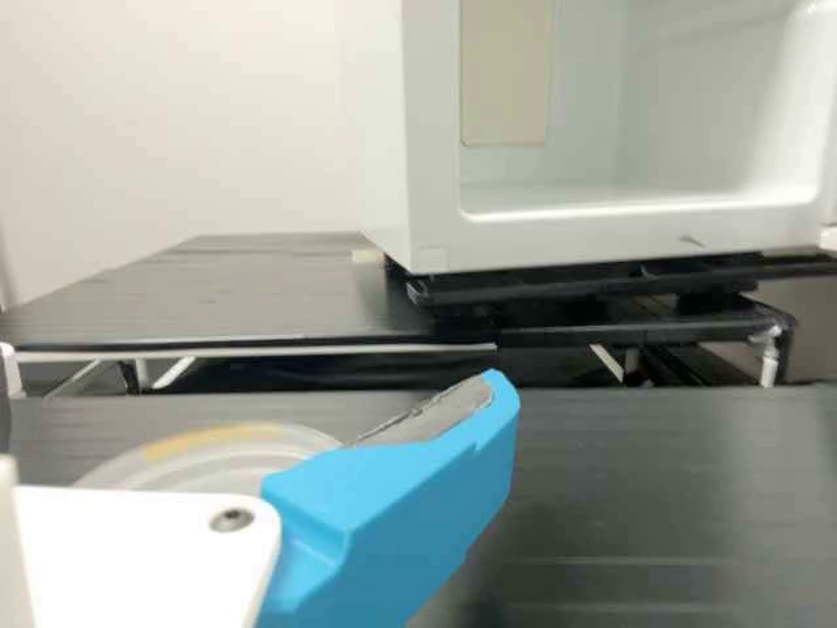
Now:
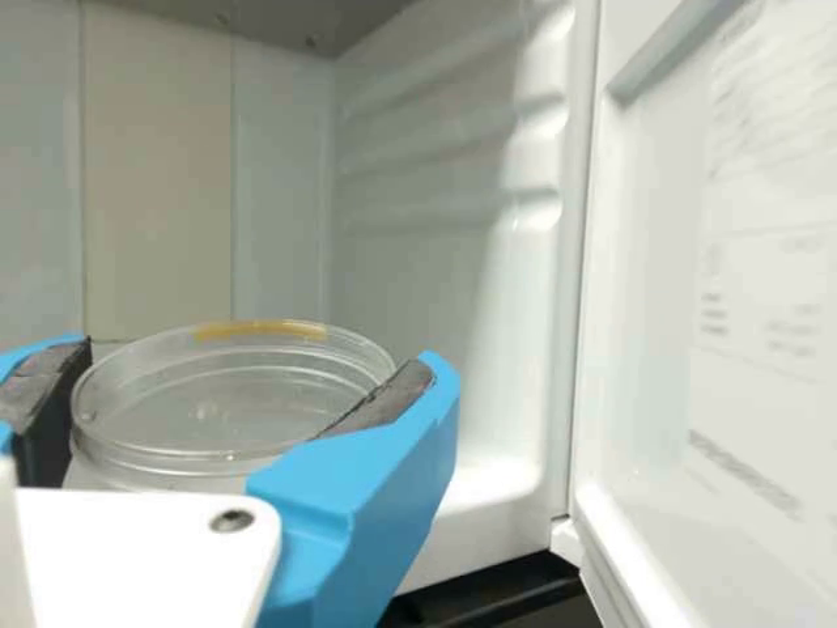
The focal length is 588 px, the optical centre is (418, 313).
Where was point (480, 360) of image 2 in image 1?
[770, 123]
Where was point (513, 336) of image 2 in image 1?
[802, 97]
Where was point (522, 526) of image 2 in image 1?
[800, 225]
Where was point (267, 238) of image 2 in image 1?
[575, 62]
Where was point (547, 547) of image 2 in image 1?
[816, 243]
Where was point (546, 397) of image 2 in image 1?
[827, 135]
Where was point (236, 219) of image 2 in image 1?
[554, 47]
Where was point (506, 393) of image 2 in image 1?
[793, 141]
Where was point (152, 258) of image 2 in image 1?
[498, 82]
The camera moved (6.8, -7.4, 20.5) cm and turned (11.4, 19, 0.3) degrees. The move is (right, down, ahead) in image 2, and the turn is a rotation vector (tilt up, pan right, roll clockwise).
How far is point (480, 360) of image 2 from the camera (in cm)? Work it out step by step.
Same point in image 1: (770, 123)
Lens distortion: small
With the camera's turn undone = (770, 123) rotated by (-11.4, -19, -0.3) degrees = (533, 261)
Parallax in y = 261 − 360 = -99 px
Pixels from centre = 261 − 313 = -52 px
Depth = (focal length × move down − pixels from centre × move ahead) / parallax = (588 × (-7.4) − (-52) × 20.5) / (-99) = (-4351.2 − (-1066)) / (-99) = -3285.2 / (-99) = 33.2 cm
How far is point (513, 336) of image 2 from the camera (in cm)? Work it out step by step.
Same point in image 1: (802, 97)
Lens distortion: small
With the camera's turn undone = (802, 97) rotated by (-11.4, -19, -0.3) degrees = (555, 241)
Parallax in y = 241 − 336 = -95 px
Pixels from centre = 241 − 313 = -72 px
Depth = (focal length × move down − pixels from centre × move ahead) / parallax = (588 × (-7.4) − (-72) × 20.5) / (-95) = (-4351.2 − (-1476)) / (-95) = -2875.2 / (-95) = 30.3 cm
